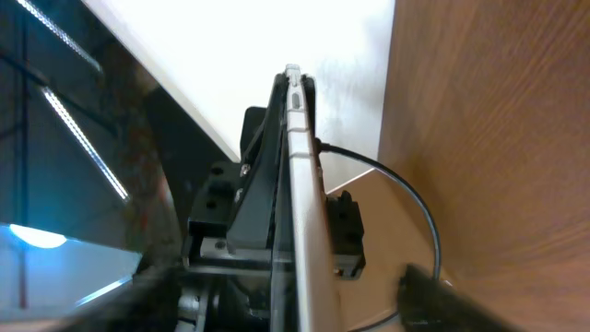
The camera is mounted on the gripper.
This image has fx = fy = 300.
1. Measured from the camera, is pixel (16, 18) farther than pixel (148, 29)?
yes
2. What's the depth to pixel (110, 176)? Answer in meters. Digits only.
2.56
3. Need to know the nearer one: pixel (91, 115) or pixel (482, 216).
pixel (482, 216)
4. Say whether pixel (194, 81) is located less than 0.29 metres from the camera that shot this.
no
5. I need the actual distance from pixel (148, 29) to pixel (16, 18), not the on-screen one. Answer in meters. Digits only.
2.68
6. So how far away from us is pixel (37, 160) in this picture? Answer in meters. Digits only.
2.18
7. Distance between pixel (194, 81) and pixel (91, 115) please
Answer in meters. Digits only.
2.58
